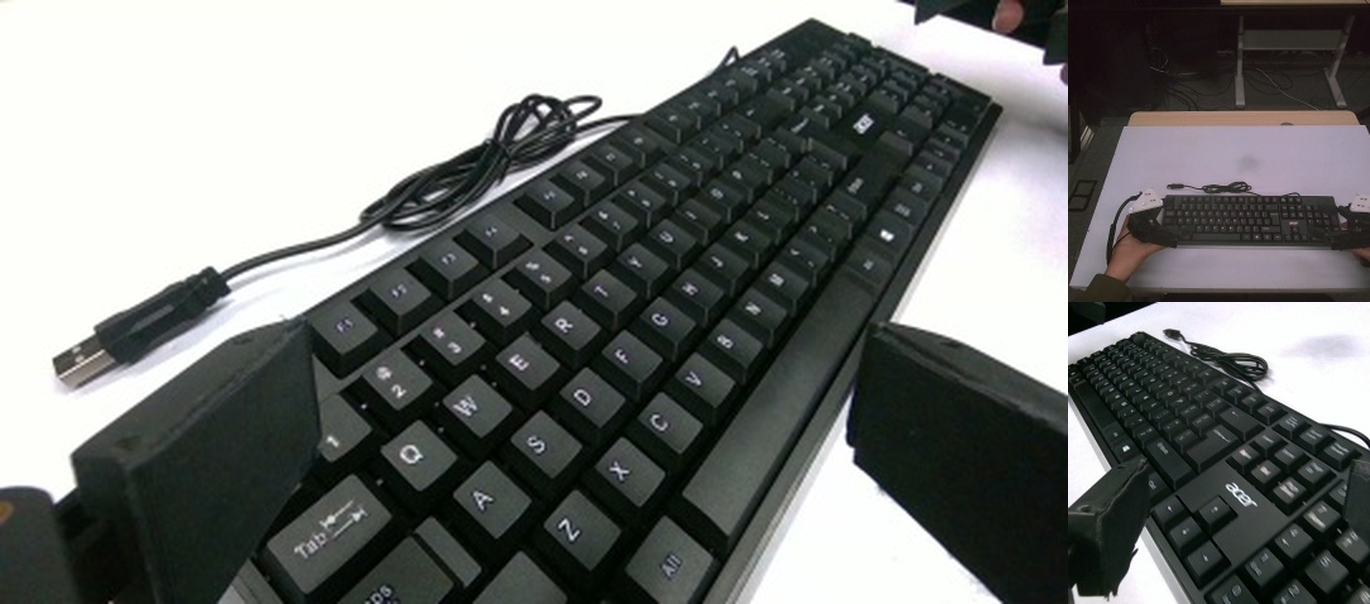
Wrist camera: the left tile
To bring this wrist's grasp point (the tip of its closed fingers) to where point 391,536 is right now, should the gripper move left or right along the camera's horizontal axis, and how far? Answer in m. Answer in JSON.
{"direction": "left", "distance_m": 0.041}

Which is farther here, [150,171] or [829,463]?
[150,171]

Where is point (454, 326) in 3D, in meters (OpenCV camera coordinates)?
(-0.022, 0.007, 0.153)

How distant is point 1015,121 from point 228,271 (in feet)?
1.449

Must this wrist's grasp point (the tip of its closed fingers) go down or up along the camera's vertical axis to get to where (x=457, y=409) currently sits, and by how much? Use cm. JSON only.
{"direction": "down", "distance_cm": 1.9}

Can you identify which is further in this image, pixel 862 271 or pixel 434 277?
pixel 862 271

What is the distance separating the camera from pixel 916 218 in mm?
227

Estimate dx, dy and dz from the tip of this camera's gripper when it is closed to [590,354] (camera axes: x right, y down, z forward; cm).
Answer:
(0.7, 0.7, 4.6)

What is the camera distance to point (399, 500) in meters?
0.124

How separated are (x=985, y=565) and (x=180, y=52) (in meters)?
0.341

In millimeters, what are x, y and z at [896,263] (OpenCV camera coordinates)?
(138, -15, 207)

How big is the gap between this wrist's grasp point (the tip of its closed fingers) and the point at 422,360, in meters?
0.054

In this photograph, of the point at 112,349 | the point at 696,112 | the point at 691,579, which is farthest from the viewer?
the point at 696,112

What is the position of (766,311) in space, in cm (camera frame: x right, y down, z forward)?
(7.5, 0.3, 17.7)

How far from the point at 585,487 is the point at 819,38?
0.338 metres

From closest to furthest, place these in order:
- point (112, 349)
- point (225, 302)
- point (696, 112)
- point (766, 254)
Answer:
point (112, 349), point (225, 302), point (766, 254), point (696, 112)

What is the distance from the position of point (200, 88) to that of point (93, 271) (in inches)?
4.56

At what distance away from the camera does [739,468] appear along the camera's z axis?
0.460 ft

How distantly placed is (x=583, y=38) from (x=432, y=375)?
0.270 meters

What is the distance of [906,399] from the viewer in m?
0.071

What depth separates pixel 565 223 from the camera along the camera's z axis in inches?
7.62

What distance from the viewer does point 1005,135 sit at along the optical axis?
32.6 cm

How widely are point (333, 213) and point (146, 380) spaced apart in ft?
0.278

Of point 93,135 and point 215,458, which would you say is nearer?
point 215,458

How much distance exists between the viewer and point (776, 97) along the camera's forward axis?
27.4 cm

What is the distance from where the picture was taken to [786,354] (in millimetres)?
168

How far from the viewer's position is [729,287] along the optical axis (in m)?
0.183
